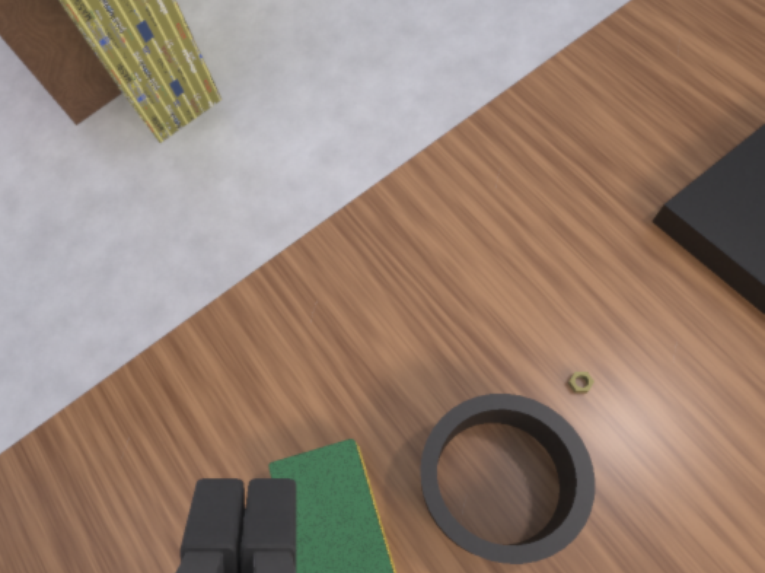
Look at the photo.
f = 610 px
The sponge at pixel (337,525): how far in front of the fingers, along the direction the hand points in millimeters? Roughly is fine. 195 mm more.
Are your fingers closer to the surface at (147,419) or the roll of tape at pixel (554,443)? It's the roll of tape that's closer.
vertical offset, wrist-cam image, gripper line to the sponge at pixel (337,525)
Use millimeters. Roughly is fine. A correction of 162 mm down.
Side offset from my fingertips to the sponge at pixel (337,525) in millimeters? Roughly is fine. Just about 36 mm to the right.
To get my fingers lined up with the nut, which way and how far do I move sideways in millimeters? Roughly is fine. Roughly 193 mm to the right for the nut.
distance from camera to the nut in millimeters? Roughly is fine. Maybe 395 mm.
